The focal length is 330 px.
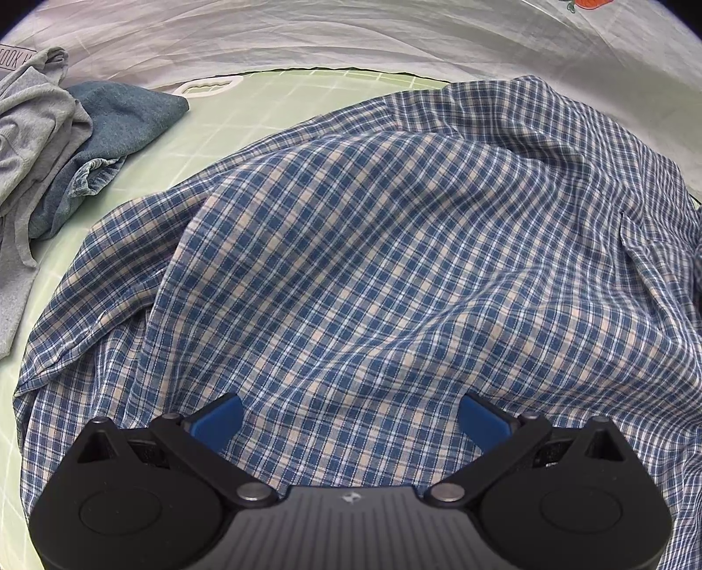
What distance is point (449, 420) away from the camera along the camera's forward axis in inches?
5.60

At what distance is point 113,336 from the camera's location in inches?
5.80

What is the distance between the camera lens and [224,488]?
6.2cm

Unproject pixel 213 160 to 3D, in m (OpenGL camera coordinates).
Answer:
(-0.113, 0.136, -0.229)

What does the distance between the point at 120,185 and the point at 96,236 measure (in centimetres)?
14.6

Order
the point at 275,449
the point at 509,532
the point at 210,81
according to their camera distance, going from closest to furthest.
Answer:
the point at 509,532 → the point at 275,449 → the point at 210,81

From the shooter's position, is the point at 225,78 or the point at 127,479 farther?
the point at 225,78

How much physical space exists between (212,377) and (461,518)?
132 millimetres

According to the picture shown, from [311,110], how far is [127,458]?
11.98 inches

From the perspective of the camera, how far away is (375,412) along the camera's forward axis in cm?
14.5

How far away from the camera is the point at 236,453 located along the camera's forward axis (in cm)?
13.8

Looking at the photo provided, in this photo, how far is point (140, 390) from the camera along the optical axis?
0.434 ft

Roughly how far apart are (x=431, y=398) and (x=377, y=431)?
0.093 ft

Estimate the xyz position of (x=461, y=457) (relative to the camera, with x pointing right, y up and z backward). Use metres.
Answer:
(0.050, -0.060, -0.137)

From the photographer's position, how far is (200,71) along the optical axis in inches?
11.91

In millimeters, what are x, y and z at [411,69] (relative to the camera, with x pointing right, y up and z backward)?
(70, 302, -298)

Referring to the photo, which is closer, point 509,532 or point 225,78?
point 509,532

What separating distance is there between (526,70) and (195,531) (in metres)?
0.480

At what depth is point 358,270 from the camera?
174mm

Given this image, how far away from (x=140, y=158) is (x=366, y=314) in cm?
27.2

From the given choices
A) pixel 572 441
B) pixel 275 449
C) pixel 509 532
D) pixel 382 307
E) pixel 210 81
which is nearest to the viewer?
pixel 509 532

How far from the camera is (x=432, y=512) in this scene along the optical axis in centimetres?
5.5

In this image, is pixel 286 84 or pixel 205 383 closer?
pixel 205 383
